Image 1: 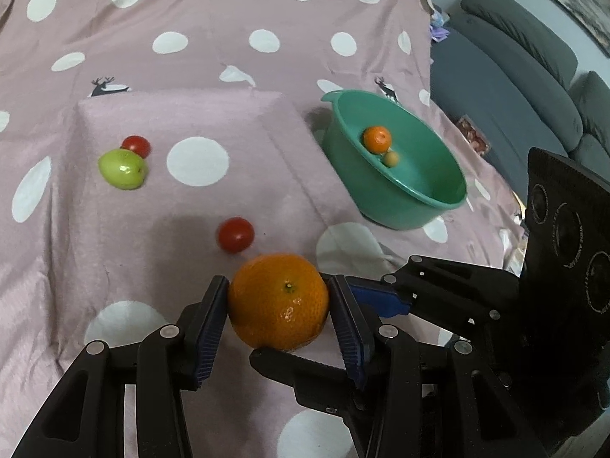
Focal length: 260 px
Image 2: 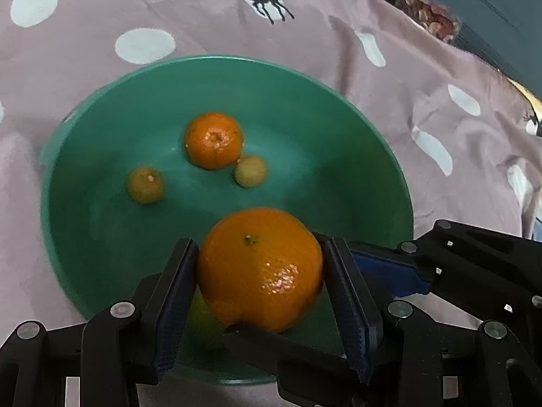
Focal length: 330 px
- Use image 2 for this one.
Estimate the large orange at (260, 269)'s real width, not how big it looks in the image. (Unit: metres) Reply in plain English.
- The real width of the large orange at (260, 269) is roughly 0.042 m.
